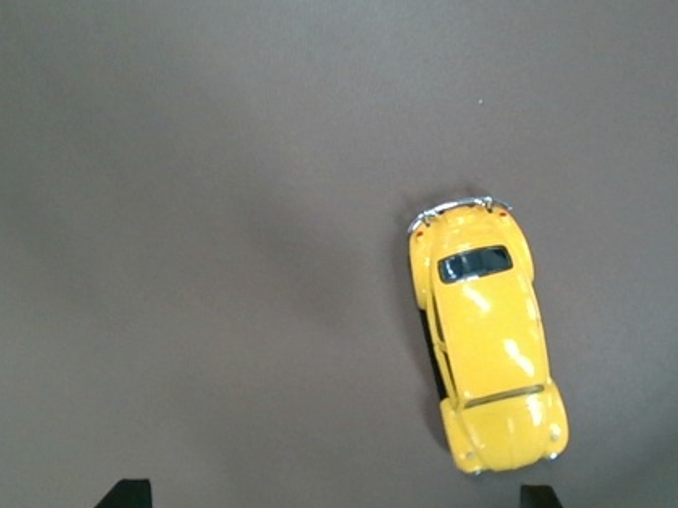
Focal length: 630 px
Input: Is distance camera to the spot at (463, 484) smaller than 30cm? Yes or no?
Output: yes
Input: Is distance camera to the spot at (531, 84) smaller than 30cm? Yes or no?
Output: yes
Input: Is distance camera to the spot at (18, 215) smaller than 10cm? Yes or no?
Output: no
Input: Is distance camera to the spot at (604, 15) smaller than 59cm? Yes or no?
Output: yes
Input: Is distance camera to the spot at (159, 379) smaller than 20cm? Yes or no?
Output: no
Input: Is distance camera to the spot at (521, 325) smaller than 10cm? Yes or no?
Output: no
